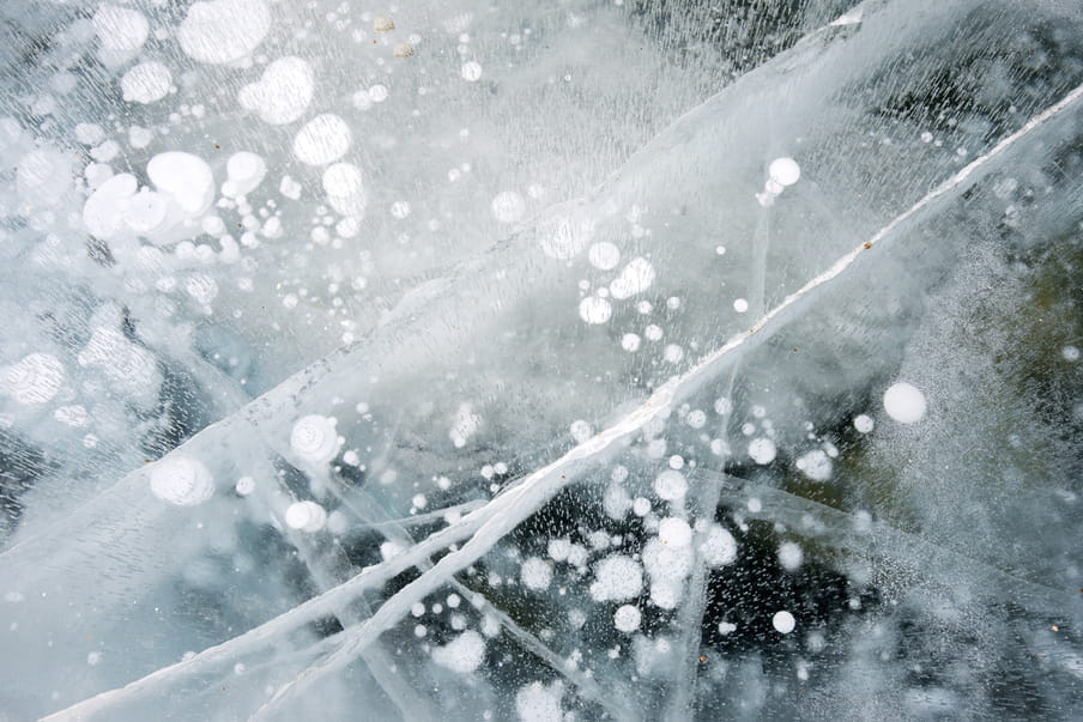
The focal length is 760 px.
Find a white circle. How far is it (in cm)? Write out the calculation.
Position in the image: (182, 480)
Opposite edges: (151, 474), (213, 487)
Size in the image = sqrt((213 - 151)**2 + (487 - 474)**2) = 63 px
Real size ~ 8.5 cm
Depth = focal length * real size / size in the image = 760 * 8.5 / 63 = 102.5 cm
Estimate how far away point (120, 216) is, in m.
1.131
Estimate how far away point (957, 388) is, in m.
1.021
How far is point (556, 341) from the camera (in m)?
1.060
